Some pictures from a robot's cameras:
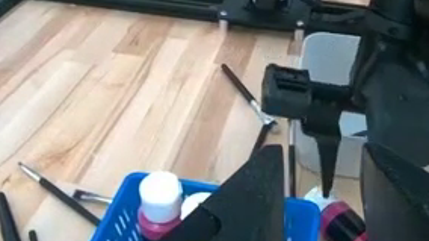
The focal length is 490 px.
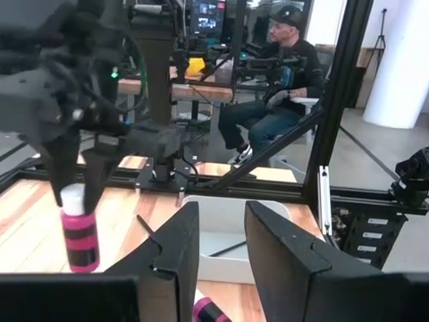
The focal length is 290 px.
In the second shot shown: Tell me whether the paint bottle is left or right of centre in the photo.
Left
